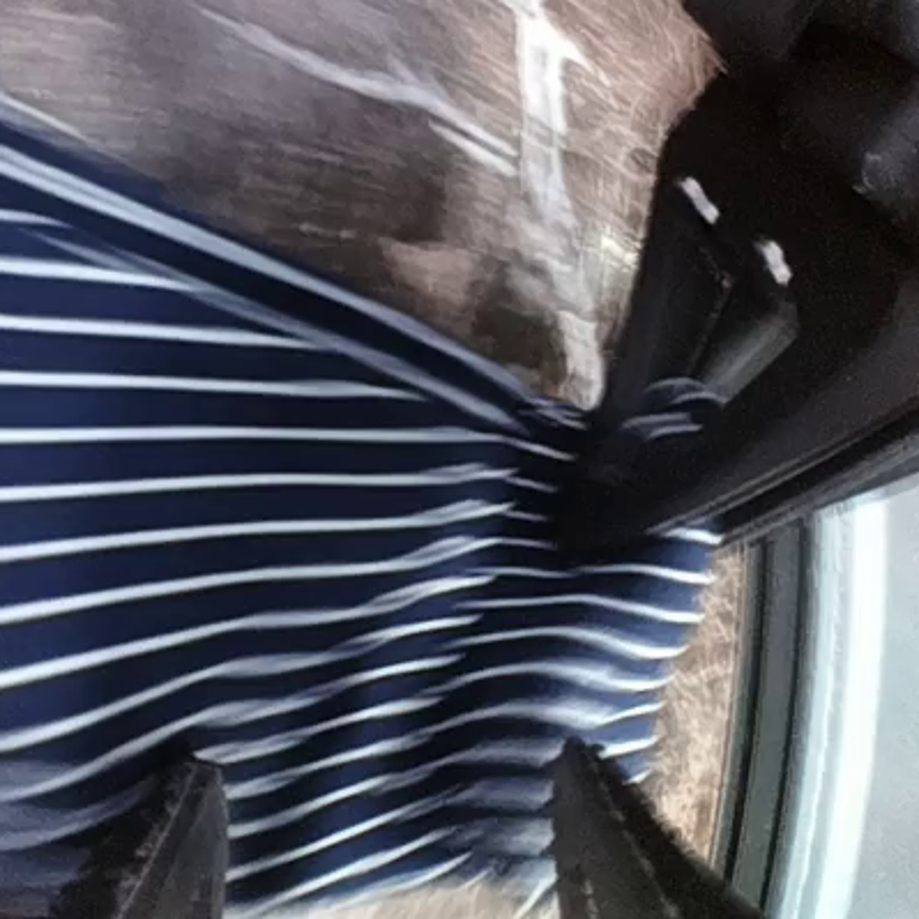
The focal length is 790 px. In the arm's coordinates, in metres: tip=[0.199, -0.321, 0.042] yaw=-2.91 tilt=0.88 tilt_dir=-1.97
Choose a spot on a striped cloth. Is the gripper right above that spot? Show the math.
Striped cloth: pixel (56, 491)
Spot straight below the gripper: (291, 751)
Offset right in the image ~ -0.038 m
Offset up in the image ~ 0.039 m
Image right, in the arm's axes = (cos(yaw), sin(yaw)) = (cos(-2.91), sin(-2.91)) = (-0.973, -0.230)
Image up, in the arm's axes = (-sin(yaw), cos(yaw)) = (0.230, -0.973)
Move = offset right * image right + offset up * image up = -0.038 * (-0.973, -0.230) + 0.039 * (0.230, -0.973) = (0.046, -0.029) m
Target = tip + move = (0.199, -0.321) + (0.046, -0.029) = (0.245, -0.350) m
Distance to move = sqrt(0.046**2 + (-0.029)**2) = 0.054 m
Lined up (within 0.02 m)? 0.054 >= 0.02, so no
